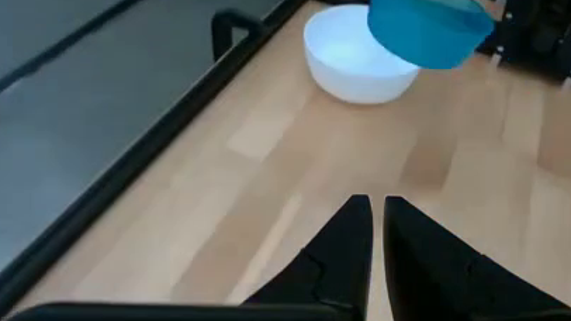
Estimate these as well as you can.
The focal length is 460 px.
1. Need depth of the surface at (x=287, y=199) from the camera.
46.8 centimeters
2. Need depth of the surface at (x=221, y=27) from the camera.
63.6 centimeters
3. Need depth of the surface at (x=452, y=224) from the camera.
45.2 centimeters
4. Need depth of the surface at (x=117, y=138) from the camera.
167.6 centimeters
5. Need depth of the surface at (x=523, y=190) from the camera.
48.5 centimeters
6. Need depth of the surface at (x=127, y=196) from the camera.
46.1 centimeters
